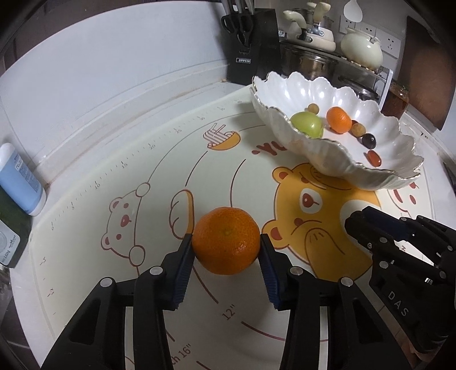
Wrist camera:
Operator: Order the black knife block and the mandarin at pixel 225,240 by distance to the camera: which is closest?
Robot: the mandarin
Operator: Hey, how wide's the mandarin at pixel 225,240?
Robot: 0.042 meters
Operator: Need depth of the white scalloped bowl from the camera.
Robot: 0.122 meters
